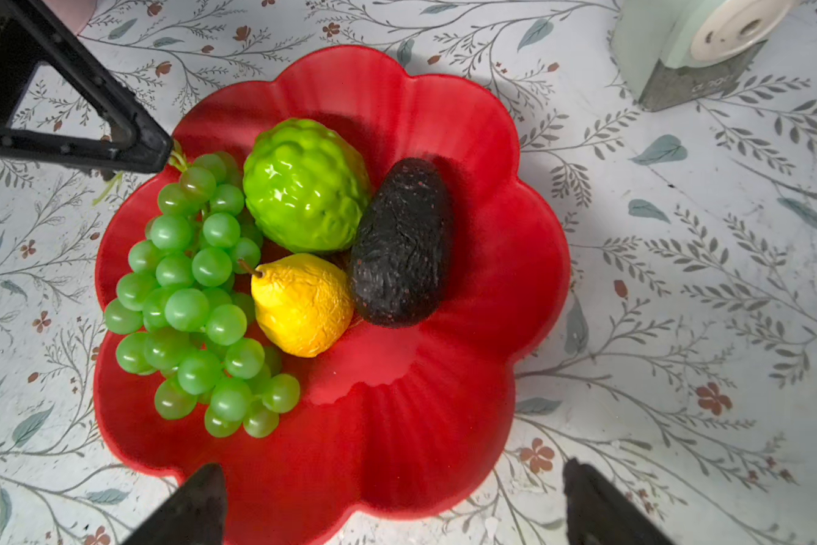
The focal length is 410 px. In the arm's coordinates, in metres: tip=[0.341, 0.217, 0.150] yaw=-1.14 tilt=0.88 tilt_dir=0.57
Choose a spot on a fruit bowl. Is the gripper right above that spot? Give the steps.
Fruit bowl: pixel (467, 403)
Going straight down, the gripper lands at: (431, 464)
Error right in the image ≈ 0.017 m
Error up in the image ≈ 0.024 m
Image right, in the arm's axes = (cos(yaw), sin(yaw)) = (cos(-1.14), sin(-1.14)) = (0.418, -0.909)
Image up, in the arm's axes = (-sin(yaw), cos(yaw)) = (0.909, 0.418)
Move = error right · image right + error up · image up = 0.017 · (0.418, -0.909) + 0.024 · (0.909, 0.418) = (0.029, -0.005) m
New position = tip + move = (0.341, 0.217) + (0.029, -0.005) = (0.370, 0.212) m
Length of the move = √(0.029² + (-0.005)²) = 0.029 m
Lined up (within 0.02 m)? 0.029 ≥ 0.02, so no
